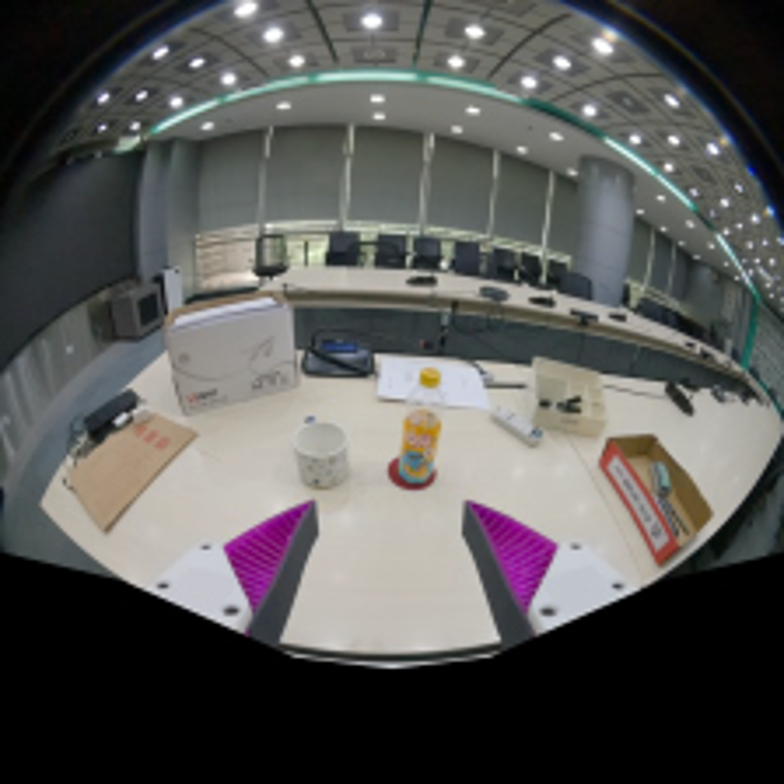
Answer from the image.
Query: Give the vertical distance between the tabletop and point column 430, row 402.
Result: 6.9 in.
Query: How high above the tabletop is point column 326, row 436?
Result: 2.1 in.
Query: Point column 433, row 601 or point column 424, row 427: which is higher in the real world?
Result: Point column 424, row 427.
